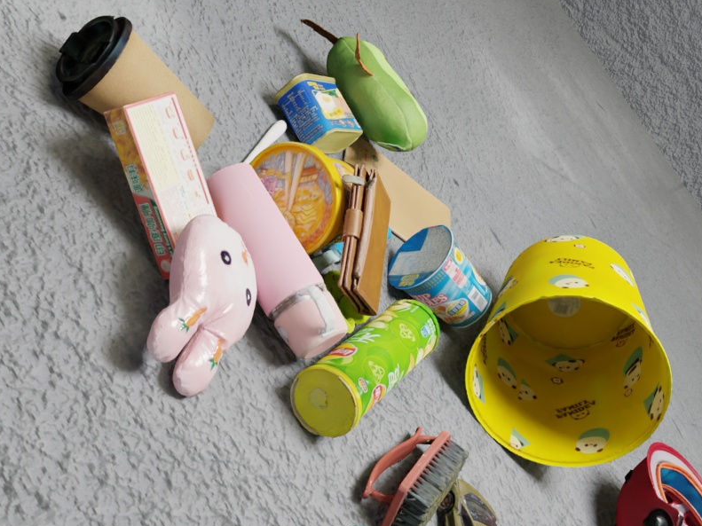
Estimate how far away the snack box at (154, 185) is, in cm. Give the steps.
Edges: (108, 110), (167, 279)
True size across the view ≈ 16.2 cm
Apparent size = √((167 - 108)² + (279 - 110)²) = 179 px
Focal length ≈ 810 px
Distance = focal length × true size / apparent size = 810 × 16.2 / 179 = 73.3 cm
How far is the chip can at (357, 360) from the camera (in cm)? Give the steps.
Edges: (298, 421), (437, 318)
True size across the view ≈ 17.7 cm
Apparent size = √((437 - 298)² + (421 - 318)²) = 173 px
Distance = focal length × true size / apparent size = 810 × 17.7 / 173 = 82.9 cm
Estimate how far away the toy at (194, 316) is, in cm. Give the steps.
Edges: (229, 226), (178, 393)
True size across the view ≈ 15.1 cm
Apparent size = √((229 - 178)² + (393 - 226)²) = 175 px
Distance = focal length × true size / apparent size = 810 × 15.1 / 175 = 69.9 cm
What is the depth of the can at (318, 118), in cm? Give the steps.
Edges: (296, 76), (340, 151)
True size across the view ≈ 11.2 cm
Apparent size = √((340 - 296)² + (151 - 76)²) = 87 px
Distance = focal length × true size / apparent size = 810 × 11.2 / 87 = 104.3 cm
